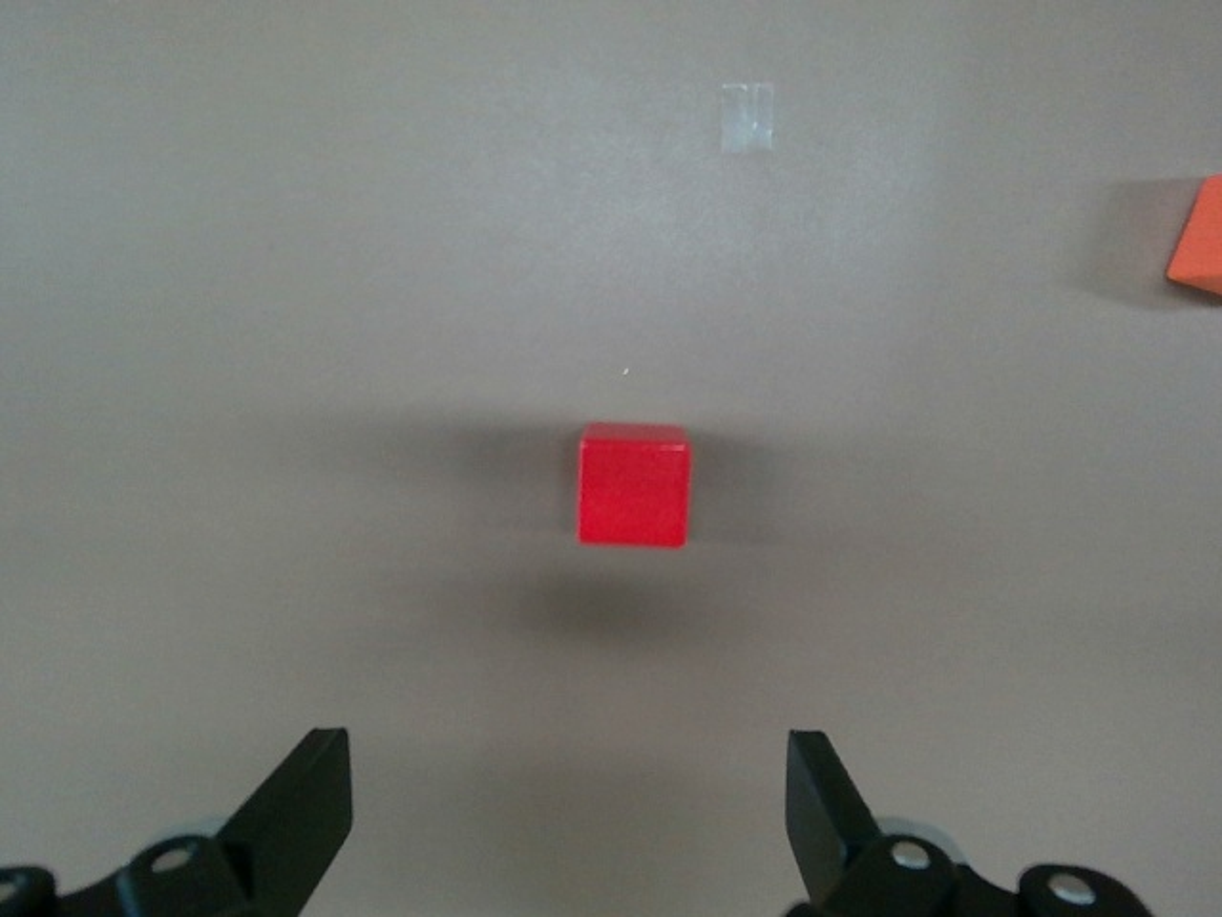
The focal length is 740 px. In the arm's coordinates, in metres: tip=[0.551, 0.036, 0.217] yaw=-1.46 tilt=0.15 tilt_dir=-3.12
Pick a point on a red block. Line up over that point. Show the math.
Red block: pixel (634, 469)
Going straight down, the gripper lands at: (598, 512)
Gap right in the picture ≈ 0.016 m
Gap up in the picture ≈ 0.020 m
Picture right, in the arm's axes = (cos(yaw), sin(yaw)) = (cos(-1.46), sin(-1.46)) = (0.111, -0.994)
Picture up, in the arm's axes = (-sin(yaw), cos(yaw)) = (0.994, 0.111)
Move = gap right * picture right + gap up * picture up = 0.016 * (0.111, -0.994) + 0.020 * (0.994, 0.111) = (0.022, -0.014) m
Goal = tip + move = (0.551, 0.036) + (0.022, -0.014) = (0.573, 0.022) m
Length of the move = sqrt(0.022^2 + (-0.014)^2) = 0.026 m
Lined up already (within 0.02 m)? 0.026 >= 0.02, so no
